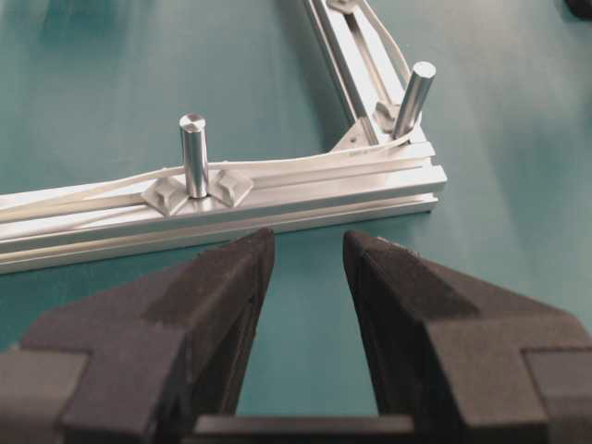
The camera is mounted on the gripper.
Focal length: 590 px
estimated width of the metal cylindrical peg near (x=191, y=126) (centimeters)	1.1
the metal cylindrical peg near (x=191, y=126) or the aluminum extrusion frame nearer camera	metal cylindrical peg
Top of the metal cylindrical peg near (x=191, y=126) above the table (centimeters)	8.0
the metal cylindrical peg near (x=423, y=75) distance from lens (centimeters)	30.1
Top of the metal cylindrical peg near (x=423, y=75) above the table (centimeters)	8.0
